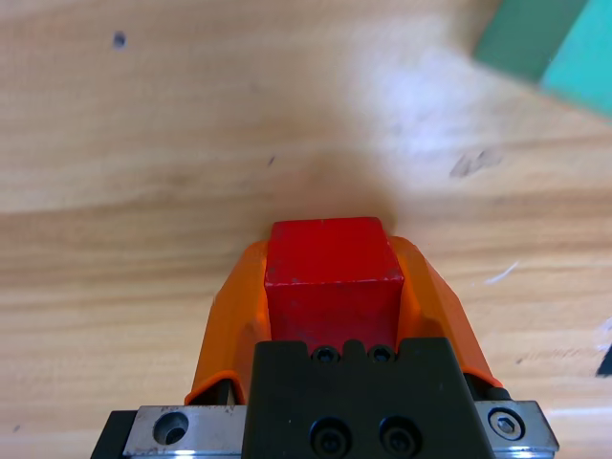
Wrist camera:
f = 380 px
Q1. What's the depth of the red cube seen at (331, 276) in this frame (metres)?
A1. Approximately 0.111 metres

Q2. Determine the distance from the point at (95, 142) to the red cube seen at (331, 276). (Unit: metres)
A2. Approximately 0.094 metres

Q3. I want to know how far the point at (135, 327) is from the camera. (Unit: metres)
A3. Approximately 0.173 metres

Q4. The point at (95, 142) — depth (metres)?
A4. Approximately 0.129 metres

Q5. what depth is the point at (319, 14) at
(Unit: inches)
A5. Approximately 4.3 inches

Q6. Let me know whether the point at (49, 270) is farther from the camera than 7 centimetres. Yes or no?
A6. Yes

